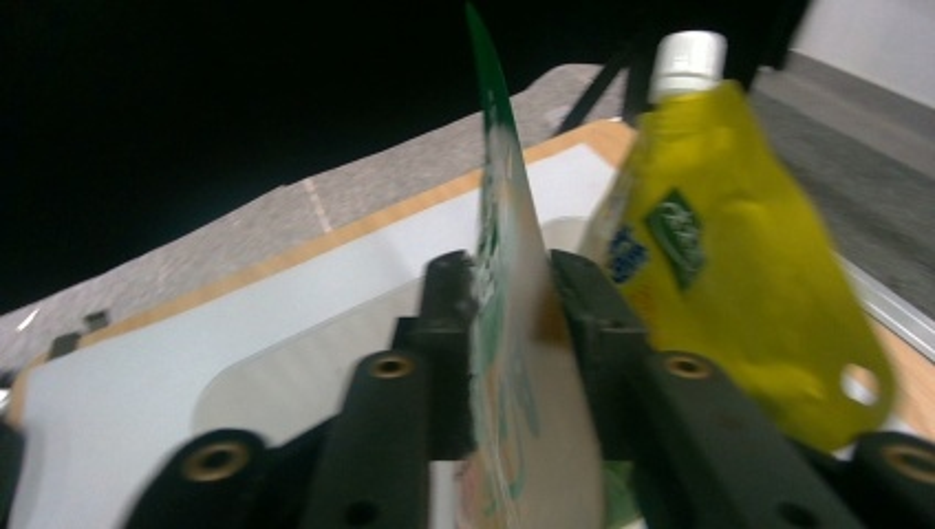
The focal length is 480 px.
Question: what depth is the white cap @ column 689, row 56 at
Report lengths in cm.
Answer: 16.3 centimetres.

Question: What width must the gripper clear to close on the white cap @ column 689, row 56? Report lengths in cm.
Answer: 2.2 centimetres.

